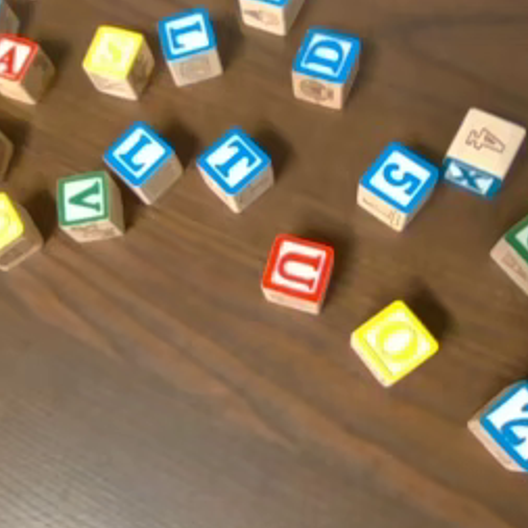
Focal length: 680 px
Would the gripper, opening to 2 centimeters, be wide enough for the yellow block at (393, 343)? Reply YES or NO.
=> NO
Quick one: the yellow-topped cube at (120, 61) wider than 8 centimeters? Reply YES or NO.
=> NO
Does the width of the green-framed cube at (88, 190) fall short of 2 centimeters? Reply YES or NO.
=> NO
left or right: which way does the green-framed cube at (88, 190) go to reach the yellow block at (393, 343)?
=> right
